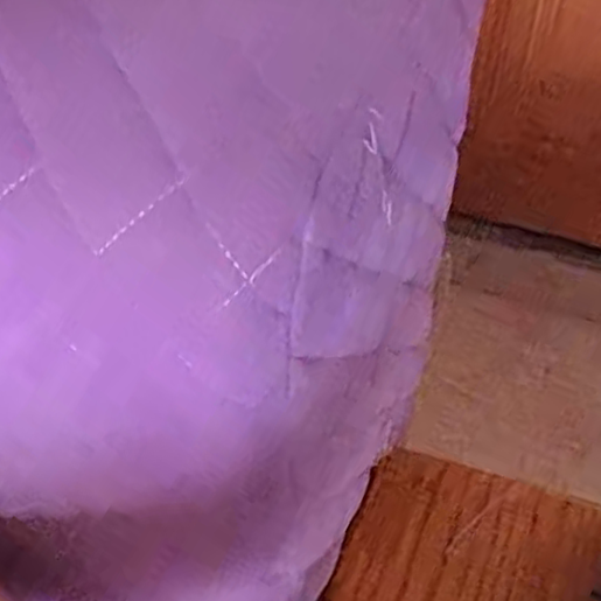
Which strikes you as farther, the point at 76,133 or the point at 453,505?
the point at 453,505

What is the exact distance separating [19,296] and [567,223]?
1.115m

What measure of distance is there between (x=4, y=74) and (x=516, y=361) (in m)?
0.995

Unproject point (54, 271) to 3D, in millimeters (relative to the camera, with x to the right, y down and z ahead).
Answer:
(-69, -8, 222)

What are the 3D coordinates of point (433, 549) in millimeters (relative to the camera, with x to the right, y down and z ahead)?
(64, 121, 382)

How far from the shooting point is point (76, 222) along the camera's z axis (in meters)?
0.215

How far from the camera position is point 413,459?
427mm

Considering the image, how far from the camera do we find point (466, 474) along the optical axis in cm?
41.9

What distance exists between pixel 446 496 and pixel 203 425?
0.214 meters

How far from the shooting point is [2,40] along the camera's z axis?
0.814 ft

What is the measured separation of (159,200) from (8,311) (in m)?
0.067

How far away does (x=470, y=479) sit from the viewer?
1.367ft

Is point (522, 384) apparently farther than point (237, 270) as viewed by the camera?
Yes

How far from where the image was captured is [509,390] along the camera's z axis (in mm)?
1120

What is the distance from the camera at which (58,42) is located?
0.245 meters

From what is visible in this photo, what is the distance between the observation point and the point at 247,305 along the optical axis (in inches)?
8.11

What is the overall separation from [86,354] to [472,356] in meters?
0.975

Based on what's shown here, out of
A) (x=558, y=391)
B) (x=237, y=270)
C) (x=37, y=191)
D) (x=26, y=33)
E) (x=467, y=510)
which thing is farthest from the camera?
(x=558, y=391)

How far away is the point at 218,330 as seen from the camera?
208mm

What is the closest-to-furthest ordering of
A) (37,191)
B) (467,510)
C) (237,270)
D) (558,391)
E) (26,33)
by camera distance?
(237,270)
(37,191)
(26,33)
(467,510)
(558,391)

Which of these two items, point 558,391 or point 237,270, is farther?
point 558,391

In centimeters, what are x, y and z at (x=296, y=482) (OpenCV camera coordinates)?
(-0.1, 6.4, 27.7)
